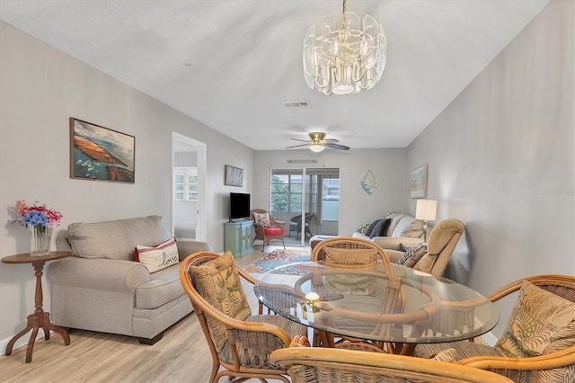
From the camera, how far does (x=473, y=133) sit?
312 cm

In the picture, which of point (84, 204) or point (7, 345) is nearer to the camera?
point (7, 345)

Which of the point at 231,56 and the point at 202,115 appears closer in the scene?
the point at 231,56

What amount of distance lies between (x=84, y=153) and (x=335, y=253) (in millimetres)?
2624

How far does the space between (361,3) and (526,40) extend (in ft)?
4.16

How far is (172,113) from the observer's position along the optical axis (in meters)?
4.38

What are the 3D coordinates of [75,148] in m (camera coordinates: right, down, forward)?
(-2.03, -0.41, 2.86)

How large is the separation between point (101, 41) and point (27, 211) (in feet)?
4.93

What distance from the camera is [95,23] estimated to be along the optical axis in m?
2.25

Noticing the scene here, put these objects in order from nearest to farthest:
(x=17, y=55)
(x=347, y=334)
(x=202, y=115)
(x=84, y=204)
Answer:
(x=347, y=334), (x=17, y=55), (x=84, y=204), (x=202, y=115)

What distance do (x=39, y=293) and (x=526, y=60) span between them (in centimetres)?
412

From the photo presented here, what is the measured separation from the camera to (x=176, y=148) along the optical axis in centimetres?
729

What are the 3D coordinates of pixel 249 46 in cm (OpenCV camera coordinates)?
(-32, -123, 252)

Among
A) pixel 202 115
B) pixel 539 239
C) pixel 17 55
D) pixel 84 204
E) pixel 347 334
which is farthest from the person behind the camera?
pixel 202 115

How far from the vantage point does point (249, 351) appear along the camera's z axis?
1.49 meters

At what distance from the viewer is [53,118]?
2.66 metres

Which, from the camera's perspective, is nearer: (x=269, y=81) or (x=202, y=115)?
(x=269, y=81)

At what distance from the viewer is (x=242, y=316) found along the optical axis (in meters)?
1.85

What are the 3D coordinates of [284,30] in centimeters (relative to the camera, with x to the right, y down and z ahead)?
(-2, -124, 229)

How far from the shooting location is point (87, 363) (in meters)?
2.22

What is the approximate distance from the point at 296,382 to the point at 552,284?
1451 millimetres

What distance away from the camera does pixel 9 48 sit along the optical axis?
2309mm

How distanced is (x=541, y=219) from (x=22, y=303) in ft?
12.9
